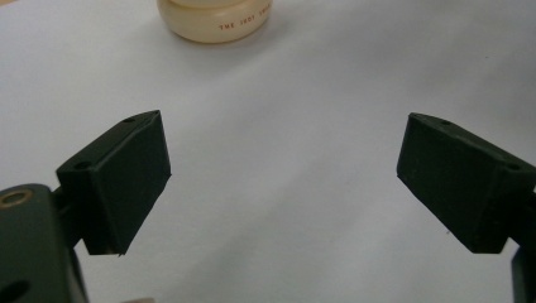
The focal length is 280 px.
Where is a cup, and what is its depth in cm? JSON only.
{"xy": [216, 19], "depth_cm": 21.6}
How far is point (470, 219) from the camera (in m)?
0.070
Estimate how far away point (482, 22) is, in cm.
25.6
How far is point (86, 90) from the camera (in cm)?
21.6
